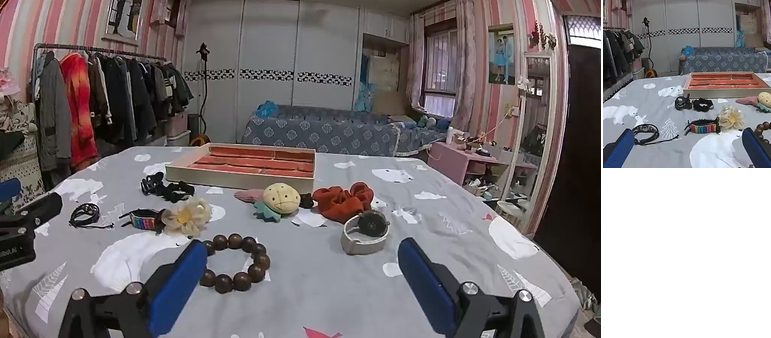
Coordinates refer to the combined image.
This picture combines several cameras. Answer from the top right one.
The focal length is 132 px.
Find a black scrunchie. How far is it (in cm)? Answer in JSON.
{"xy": [703, 104], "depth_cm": 42.7}
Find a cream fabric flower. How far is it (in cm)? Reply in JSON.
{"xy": [731, 118], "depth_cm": 30.1}
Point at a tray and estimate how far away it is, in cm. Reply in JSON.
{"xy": [727, 91], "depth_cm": 44.6}
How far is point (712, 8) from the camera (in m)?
3.162
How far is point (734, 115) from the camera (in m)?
0.304
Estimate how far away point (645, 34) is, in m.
3.452
